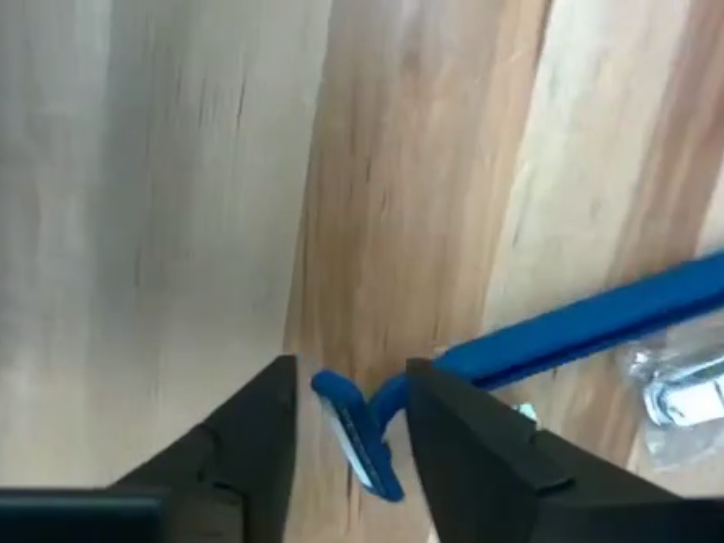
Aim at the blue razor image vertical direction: Up
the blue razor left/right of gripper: Right
